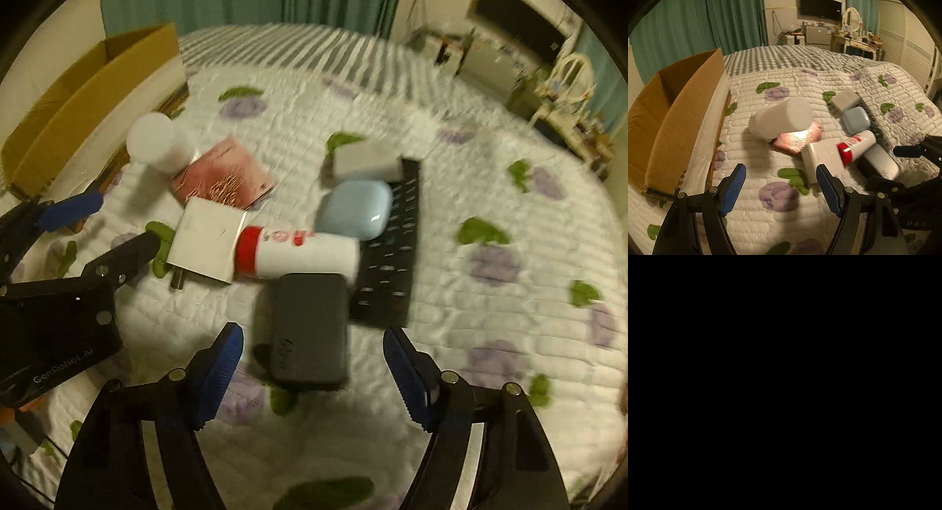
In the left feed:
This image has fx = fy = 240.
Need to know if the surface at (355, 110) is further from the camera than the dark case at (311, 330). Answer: yes
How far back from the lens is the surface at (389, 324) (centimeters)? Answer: around 14.8 cm
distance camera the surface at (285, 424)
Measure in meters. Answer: around 0.118 m
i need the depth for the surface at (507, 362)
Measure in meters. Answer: around 0.103 m
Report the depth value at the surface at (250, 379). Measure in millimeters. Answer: around 133 mm
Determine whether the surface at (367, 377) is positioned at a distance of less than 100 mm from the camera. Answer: no
